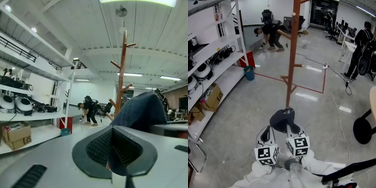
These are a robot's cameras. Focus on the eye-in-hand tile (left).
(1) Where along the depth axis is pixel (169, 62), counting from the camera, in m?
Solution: It's 1.579 m away.
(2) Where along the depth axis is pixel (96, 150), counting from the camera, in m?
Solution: It's 0.071 m away.
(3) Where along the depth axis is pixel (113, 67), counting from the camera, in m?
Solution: It's 3.425 m away.
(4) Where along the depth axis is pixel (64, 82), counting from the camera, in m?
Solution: It's 2.060 m away.
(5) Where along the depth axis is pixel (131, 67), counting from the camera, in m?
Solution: It's 2.979 m away.
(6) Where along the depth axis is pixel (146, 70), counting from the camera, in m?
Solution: It's 2.747 m away.
